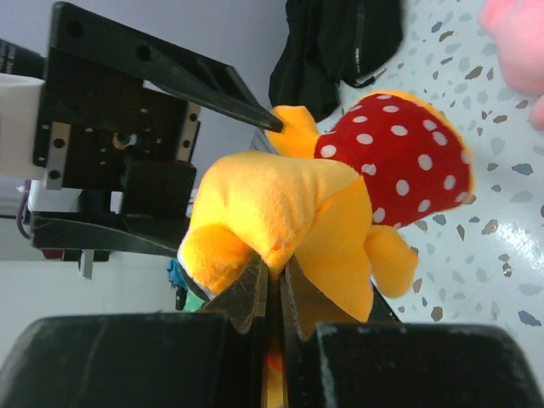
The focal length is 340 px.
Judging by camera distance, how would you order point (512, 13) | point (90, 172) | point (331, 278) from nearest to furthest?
point (331, 278)
point (90, 172)
point (512, 13)

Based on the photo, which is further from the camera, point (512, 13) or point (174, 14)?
point (174, 14)

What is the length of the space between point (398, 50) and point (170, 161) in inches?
15.95

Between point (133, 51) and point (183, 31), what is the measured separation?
0.57m

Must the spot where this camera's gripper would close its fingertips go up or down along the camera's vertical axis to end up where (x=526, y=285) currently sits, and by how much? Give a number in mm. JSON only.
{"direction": "down", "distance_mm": 56}

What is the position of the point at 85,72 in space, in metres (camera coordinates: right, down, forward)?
(-0.107, -0.075, 0.182)

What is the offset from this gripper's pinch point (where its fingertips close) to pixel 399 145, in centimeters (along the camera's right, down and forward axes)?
(6.5, -5.2, 2.8)

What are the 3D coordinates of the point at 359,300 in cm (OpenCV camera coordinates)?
(3.6, 4.0, 14.7)

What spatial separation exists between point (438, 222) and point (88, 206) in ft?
1.22

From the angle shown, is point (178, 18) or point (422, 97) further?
point (178, 18)

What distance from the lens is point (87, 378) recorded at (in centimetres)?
3.0

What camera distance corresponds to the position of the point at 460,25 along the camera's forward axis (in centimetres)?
40.2

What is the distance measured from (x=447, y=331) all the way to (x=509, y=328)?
1.253ft

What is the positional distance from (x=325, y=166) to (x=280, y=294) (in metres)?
0.07

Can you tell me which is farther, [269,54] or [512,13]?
[269,54]

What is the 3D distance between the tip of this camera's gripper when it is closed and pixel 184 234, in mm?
97

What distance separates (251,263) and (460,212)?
0.35 meters

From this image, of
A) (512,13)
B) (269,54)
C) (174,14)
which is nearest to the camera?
(512,13)

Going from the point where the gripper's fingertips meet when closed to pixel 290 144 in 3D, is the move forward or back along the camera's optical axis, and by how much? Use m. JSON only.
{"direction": "forward", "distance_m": 0.035}

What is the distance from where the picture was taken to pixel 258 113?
7.02 inches

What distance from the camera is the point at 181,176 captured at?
0.24 metres

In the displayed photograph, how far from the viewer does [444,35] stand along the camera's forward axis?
0.42 metres

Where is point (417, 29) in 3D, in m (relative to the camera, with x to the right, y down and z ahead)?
(0.191, -0.248, 0.456)

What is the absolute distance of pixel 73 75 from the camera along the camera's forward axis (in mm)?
180

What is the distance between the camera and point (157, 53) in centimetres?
17.6

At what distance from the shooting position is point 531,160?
325 millimetres

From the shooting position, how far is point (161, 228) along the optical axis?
224mm
